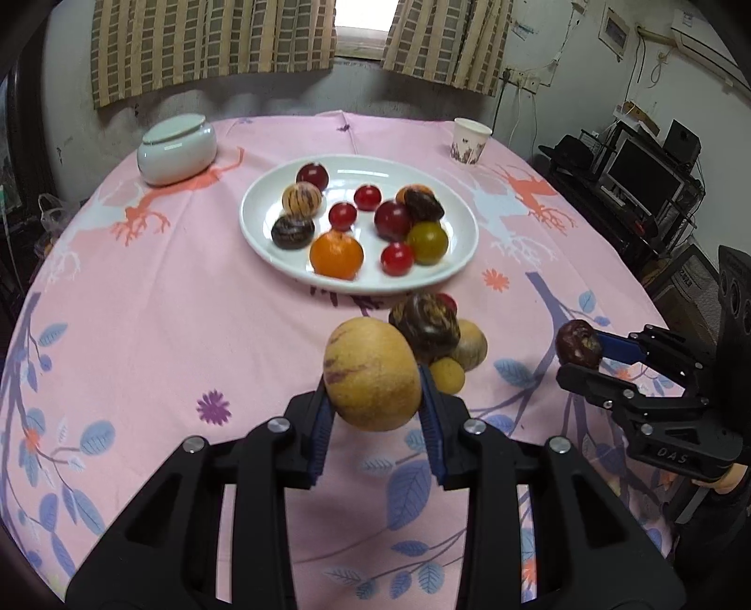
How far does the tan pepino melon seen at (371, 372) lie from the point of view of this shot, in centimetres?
About 9.0 cm
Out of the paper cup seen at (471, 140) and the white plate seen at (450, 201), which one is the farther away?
The paper cup
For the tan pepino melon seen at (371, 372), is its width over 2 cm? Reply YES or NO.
YES
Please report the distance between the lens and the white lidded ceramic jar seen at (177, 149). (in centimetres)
About 29.7 cm
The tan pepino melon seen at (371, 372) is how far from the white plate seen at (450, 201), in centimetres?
About 30.6 cm
